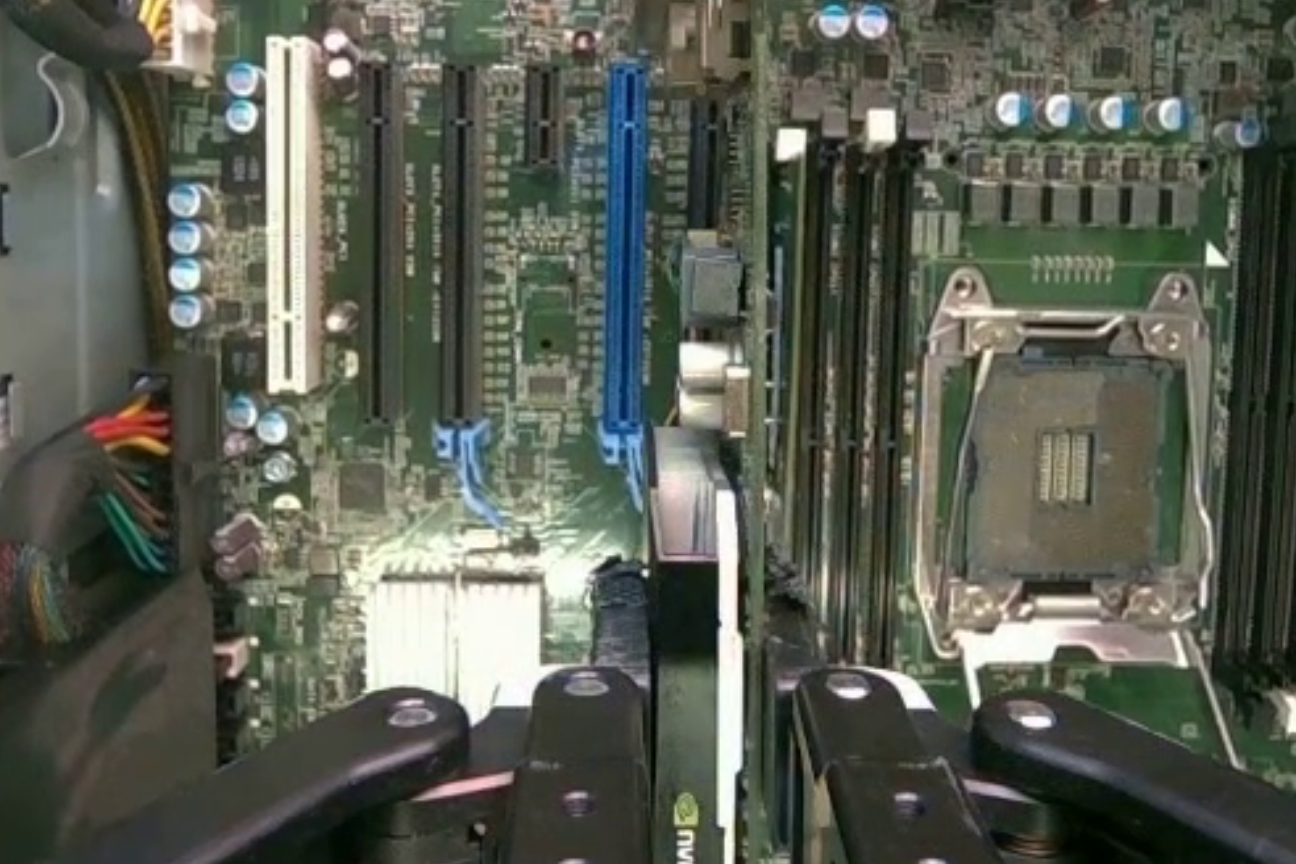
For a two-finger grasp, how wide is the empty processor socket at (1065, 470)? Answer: 5.1 cm.
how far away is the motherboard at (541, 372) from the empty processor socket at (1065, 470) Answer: 13.8 cm.
